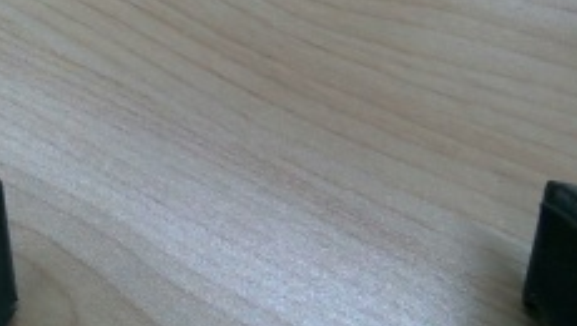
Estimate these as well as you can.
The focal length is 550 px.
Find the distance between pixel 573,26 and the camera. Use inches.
Close to 5.4 inches.
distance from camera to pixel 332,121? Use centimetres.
Pixel 332,121 sits about 11.8 centimetres away.
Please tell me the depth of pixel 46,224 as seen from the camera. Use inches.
3.9 inches, roughly.
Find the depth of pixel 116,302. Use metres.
The depth is 0.095 metres.
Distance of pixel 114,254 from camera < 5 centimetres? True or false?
false
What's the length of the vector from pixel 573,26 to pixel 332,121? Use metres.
About 0.064 metres apart.
